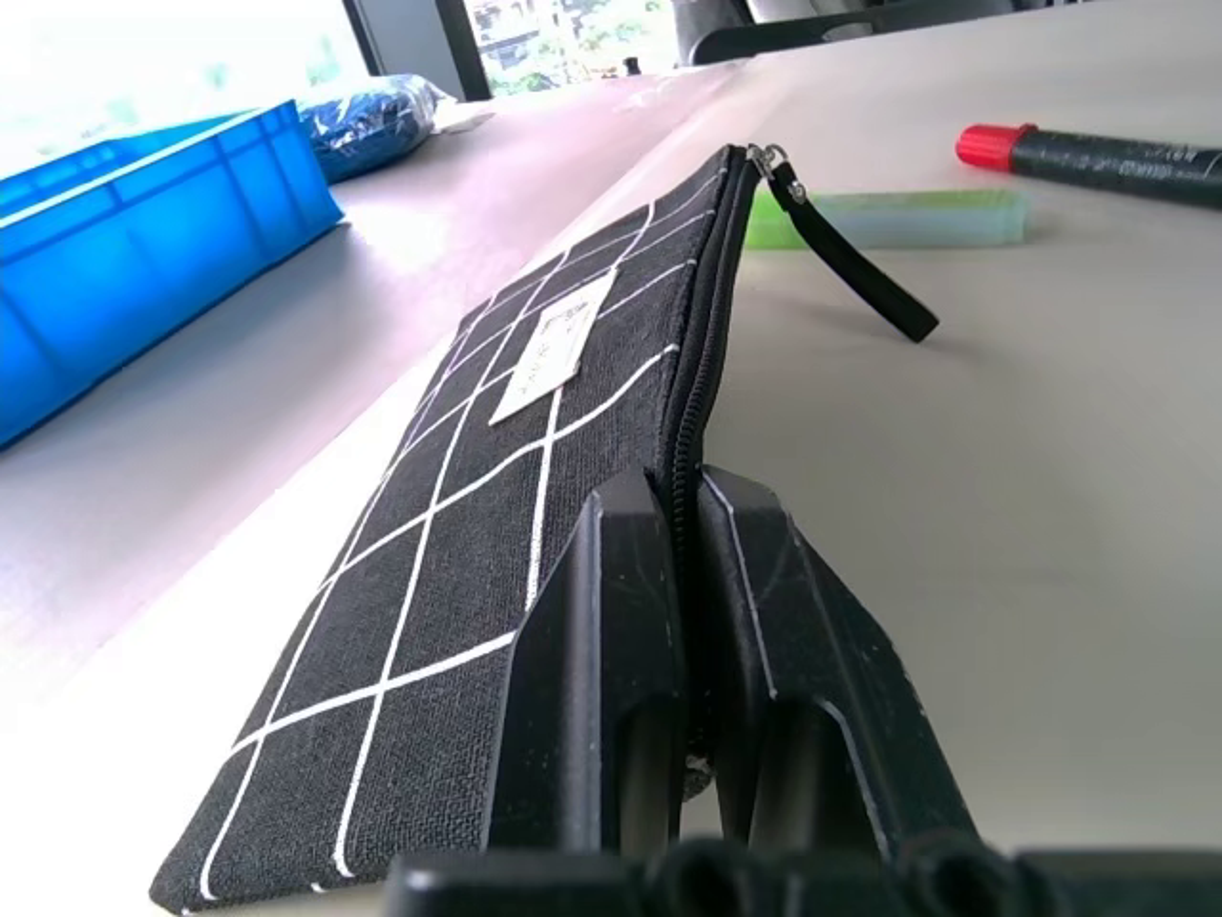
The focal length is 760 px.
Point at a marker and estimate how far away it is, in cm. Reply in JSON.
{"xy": [1180, 172], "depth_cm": 26.1}
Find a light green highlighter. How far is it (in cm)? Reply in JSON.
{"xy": [982, 218], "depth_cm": 27.3}
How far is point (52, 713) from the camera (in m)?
0.190
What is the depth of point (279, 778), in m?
0.143
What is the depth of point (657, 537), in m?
0.074
